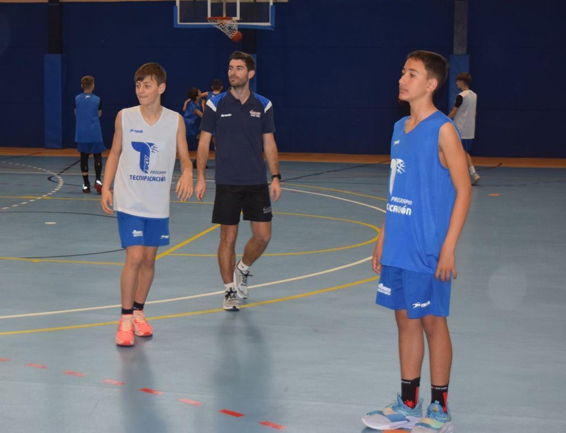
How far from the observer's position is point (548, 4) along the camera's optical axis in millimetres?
19938

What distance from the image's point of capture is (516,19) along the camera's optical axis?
20078 millimetres

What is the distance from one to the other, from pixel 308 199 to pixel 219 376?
27.0ft

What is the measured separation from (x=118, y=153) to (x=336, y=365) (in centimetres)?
194

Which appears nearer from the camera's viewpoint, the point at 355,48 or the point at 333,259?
the point at 333,259

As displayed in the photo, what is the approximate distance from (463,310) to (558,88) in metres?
15.1

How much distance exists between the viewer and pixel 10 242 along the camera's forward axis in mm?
9172

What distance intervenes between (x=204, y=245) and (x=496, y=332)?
4.03 meters

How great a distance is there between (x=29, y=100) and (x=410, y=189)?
64.8 feet

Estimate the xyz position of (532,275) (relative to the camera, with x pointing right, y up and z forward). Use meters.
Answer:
(2.20, -0.52, 7.73)

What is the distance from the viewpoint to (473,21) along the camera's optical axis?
20297mm

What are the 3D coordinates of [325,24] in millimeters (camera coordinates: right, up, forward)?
(1012, 4607, 20984)

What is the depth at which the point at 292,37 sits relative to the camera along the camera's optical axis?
21172 mm

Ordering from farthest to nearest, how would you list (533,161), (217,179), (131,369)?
(533,161) → (217,179) → (131,369)

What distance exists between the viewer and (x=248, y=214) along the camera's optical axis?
6629mm

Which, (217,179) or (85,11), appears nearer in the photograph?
(217,179)

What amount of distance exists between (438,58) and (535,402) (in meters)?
1.82

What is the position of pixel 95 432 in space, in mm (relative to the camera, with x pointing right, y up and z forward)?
(-863, -996, 4031)

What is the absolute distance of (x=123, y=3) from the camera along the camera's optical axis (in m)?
21.8

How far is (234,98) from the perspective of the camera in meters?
6.53

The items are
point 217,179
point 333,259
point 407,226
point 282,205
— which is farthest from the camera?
point 282,205

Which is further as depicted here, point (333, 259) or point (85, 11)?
point (85, 11)

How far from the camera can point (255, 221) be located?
6.65 metres
